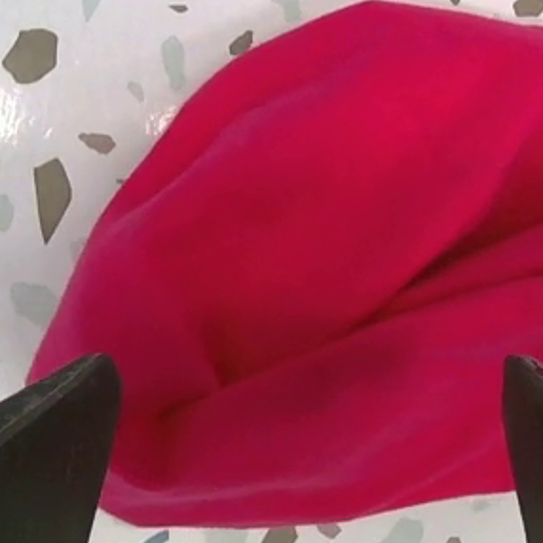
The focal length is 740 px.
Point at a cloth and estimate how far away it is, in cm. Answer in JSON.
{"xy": [405, 198], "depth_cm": 22.8}
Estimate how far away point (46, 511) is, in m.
0.111
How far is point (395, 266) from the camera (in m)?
0.226
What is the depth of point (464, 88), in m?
0.234
